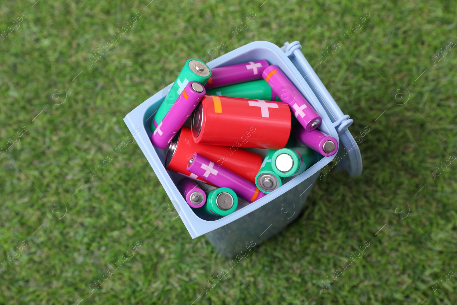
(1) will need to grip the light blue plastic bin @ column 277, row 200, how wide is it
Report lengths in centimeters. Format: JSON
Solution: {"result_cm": 9.6}
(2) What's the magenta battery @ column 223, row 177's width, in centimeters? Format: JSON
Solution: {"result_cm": 1.0}
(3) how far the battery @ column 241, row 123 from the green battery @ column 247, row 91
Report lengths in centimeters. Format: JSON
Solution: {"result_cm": 3.2}
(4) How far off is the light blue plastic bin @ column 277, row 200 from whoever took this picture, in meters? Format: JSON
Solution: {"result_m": 0.250}
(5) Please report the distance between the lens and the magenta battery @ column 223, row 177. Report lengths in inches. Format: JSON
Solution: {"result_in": 9.4}
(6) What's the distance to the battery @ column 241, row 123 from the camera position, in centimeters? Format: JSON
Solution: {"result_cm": 22.9}
